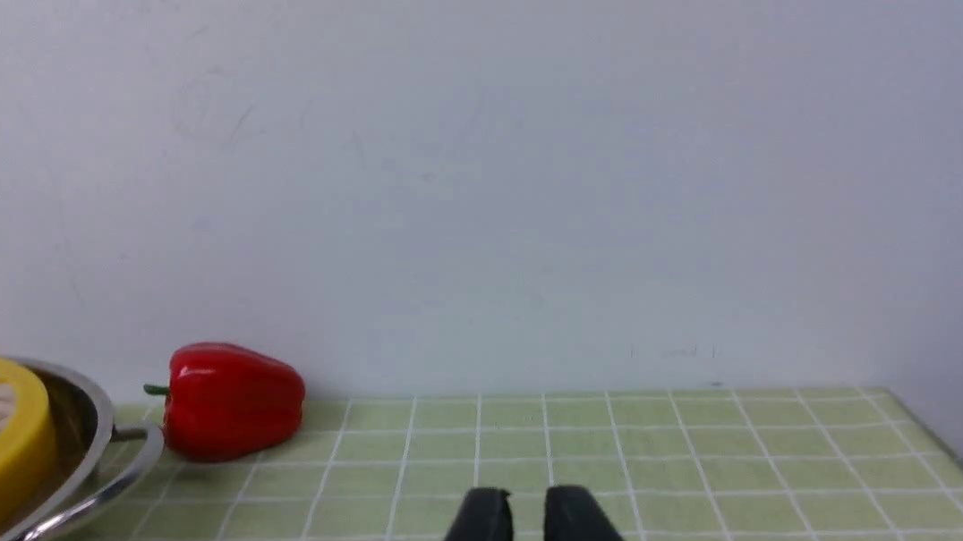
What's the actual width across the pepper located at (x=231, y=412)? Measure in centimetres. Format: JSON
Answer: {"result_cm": 8.8}
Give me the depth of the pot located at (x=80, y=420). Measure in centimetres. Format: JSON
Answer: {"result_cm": 45.2}
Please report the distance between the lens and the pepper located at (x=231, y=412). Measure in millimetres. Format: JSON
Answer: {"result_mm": 522}
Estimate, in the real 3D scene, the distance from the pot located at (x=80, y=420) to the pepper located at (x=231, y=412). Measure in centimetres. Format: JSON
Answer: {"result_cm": 9.2}
